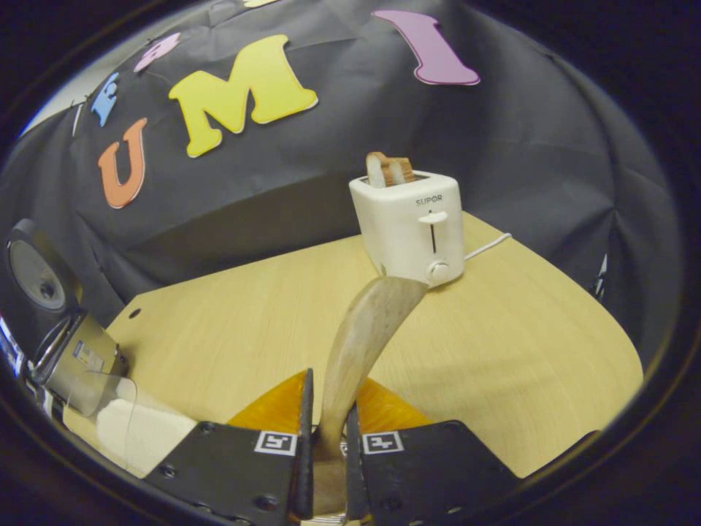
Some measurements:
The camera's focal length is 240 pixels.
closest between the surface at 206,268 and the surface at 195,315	The surface at 195,315.
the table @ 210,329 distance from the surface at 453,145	64.2 cm.
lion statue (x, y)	Can't see any lion statue.
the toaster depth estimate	27.5 cm.
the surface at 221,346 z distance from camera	31.7 cm.
